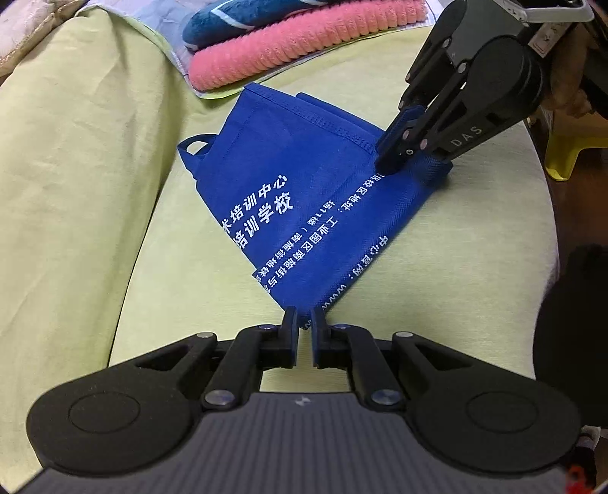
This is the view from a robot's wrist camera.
Along the viewing direction, how far away is pixel (280, 173) (meters)? No need to be exact.
0.27 m.
Along the viewing direction, how far away is pixel (93, 271) (meters)? No need to be exact.
0.35 m.
Along the viewing direction, how far away is pixel (398, 284) (meters)? No need to be exact.
0.20 m.
Along the viewing direction, how far away is pixel (115, 118) (meters)? No need to be exact.
0.38 m.
Along the viewing direction, how far away is pixel (220, 372) (meters)? No need to be exact.
0.07 m.
Along the viewing direction, how far away is pixel (502, 190) (meters)? No need to be exact.
0.18 m.
